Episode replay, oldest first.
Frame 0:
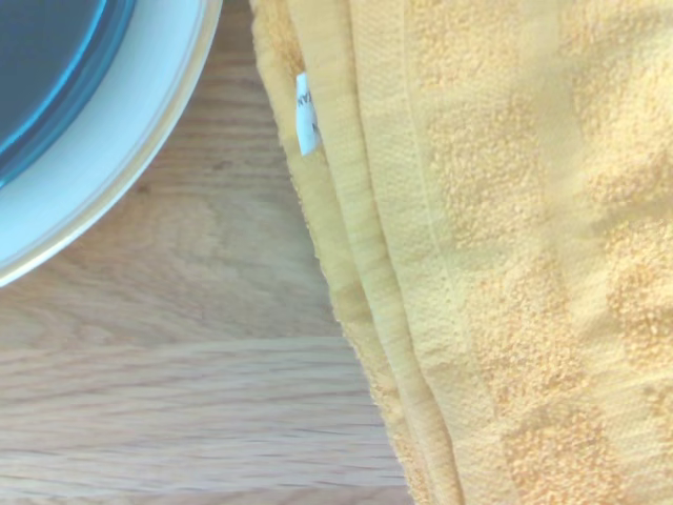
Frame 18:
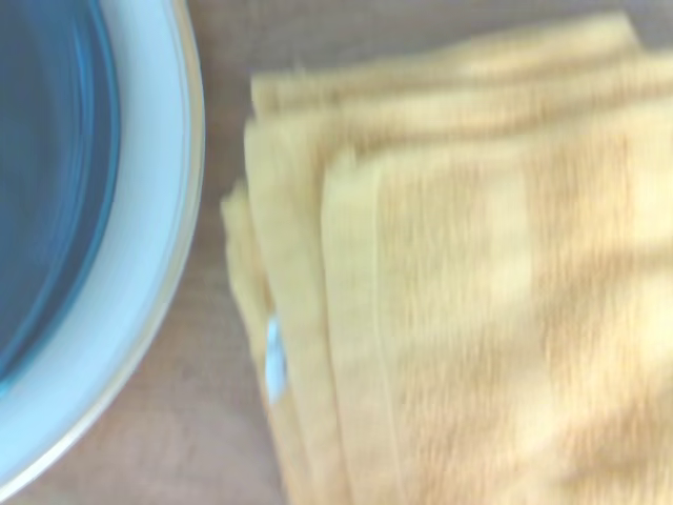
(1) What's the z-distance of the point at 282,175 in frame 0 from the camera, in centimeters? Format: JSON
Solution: {"value_cm": 22.8}
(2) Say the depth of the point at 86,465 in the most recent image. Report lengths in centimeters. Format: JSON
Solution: {"value_cm": 21.8}
